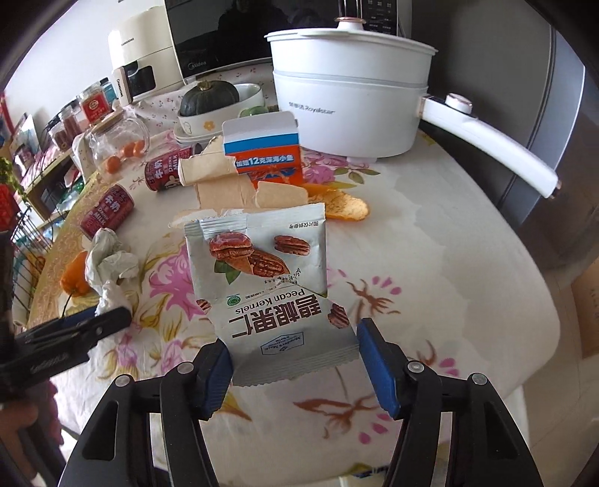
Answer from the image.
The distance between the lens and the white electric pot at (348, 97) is 202 mm.
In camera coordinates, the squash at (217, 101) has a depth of 276 mm.
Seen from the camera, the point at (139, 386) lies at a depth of 63 mm.
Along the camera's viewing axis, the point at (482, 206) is 229 mm out.
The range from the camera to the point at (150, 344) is 164 mm.
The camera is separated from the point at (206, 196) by 241 mm.
